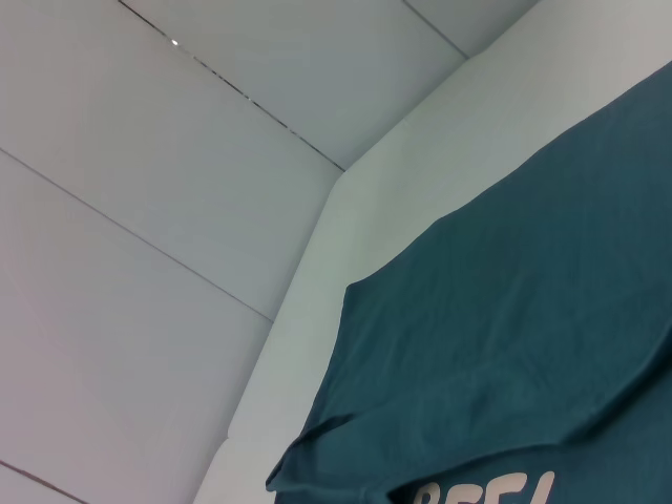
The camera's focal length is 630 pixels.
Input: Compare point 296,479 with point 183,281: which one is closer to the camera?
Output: Point 296,479.
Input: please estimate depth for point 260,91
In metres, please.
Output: ~1.187 m.
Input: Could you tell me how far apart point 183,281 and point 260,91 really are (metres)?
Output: ~0.399 m.
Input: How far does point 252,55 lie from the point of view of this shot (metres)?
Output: ~1.130 m.
